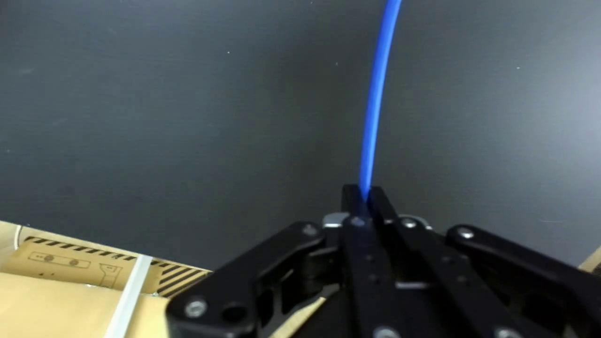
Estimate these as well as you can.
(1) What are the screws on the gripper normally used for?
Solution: Screws are normally used to fasten parts together.
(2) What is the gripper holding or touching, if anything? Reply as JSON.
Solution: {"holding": "blue cable-like strand"}
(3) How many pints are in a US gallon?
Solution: There are 8 US pints in a US gallon.
(4) I want to know how far the spot at (61, 301) is from pixel (43, 247). Measure in millimetres.
Solution: 241
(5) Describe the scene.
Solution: A black mechanical gripper reaches in from the bottom of the view, with a thin blue cable-like strand running up from its tip. Behind it is a dark, mostly plain surface with a few tiny light specks. At the lower left there is a tan, cardboard-like area with printed black markings and a pale strip across it.
